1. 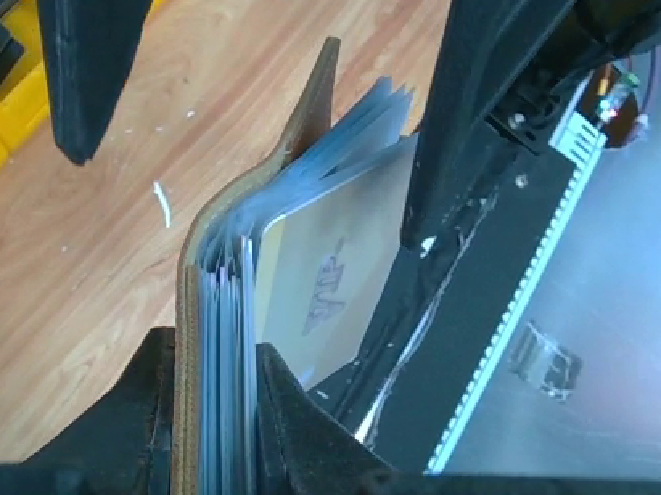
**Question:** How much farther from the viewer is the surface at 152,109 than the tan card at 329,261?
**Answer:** approx. 31.5 cm

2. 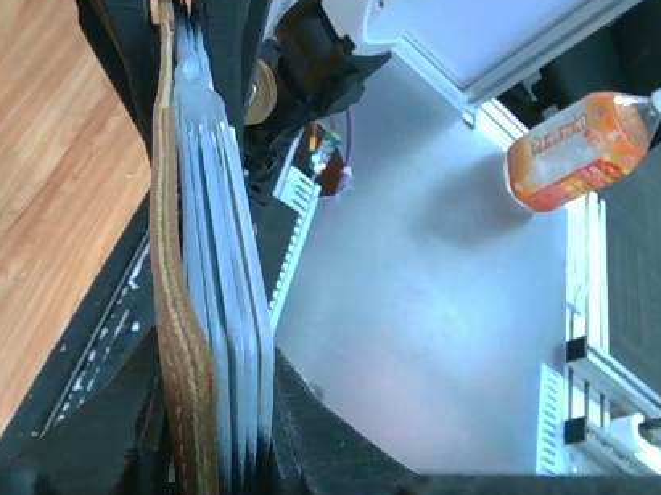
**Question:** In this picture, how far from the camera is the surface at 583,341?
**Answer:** approx. 87.2 cm

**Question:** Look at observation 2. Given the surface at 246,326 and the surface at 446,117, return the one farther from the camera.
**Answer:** the surface at 446,117

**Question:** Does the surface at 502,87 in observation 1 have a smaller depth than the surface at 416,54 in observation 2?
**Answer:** yes

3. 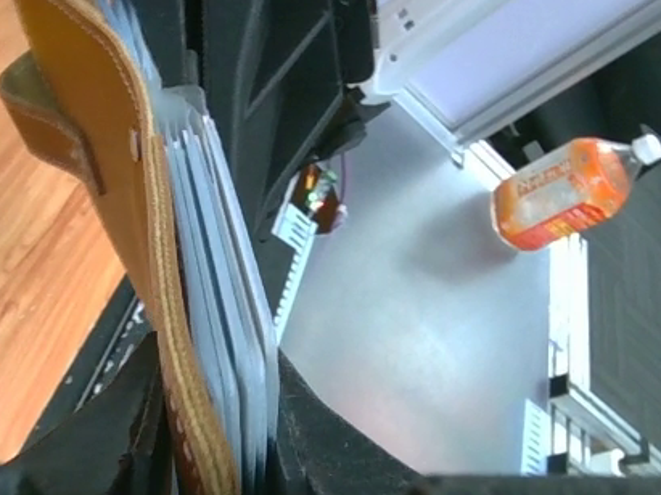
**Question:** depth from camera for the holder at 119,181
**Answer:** approx. 12.7 cm

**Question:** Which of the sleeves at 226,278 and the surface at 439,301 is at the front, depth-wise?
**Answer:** the sleeves at 226,278

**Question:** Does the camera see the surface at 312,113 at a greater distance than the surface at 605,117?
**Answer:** no

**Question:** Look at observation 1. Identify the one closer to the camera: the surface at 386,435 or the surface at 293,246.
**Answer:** the surface at 293,246

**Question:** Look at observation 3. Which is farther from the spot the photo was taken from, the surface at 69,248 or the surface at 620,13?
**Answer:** the surface at 620,13

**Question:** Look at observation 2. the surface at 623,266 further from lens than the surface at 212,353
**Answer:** yes

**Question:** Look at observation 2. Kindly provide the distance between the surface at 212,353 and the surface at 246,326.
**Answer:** approx. 0.7 cm

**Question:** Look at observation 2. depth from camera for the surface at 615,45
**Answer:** approx. 276.1 cm

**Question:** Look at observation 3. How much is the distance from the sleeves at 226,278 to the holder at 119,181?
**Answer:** approx. 3.3 cm

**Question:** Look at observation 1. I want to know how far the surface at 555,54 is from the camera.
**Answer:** approx. 60.5 cm

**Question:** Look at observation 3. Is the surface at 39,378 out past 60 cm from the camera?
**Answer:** no

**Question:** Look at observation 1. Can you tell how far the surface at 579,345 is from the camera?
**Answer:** approx. 57.3 cm

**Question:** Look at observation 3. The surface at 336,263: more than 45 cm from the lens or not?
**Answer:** yes

